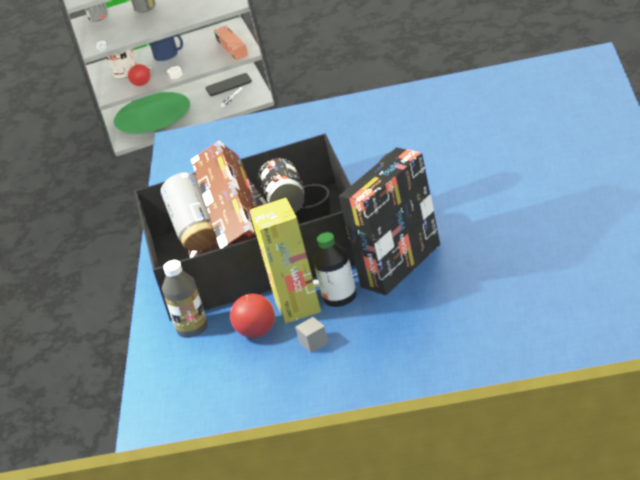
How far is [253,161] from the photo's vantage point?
9.787 feet

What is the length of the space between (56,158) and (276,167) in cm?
198.5

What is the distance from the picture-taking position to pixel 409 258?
8.964ft

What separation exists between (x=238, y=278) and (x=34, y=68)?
2.725 meters

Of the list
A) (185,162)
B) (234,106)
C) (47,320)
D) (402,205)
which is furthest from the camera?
(234,106)

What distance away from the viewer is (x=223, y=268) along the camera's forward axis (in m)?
2.745

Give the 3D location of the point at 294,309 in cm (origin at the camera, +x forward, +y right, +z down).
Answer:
(268.7, -4.6, 12.5)

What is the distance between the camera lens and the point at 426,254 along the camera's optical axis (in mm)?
2771

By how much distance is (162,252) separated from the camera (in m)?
2.973

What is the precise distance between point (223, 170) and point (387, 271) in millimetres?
380

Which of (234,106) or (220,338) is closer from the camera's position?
(220,338)

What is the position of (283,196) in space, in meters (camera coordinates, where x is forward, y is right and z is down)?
(2.809, -0.069, -0.082)

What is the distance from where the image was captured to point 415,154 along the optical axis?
2.687 m

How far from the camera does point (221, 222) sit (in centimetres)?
276.8

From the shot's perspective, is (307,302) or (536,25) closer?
(307,302)

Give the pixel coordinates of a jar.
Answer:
[188, 211]

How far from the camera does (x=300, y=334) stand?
2616 millimetres

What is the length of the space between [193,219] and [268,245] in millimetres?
232
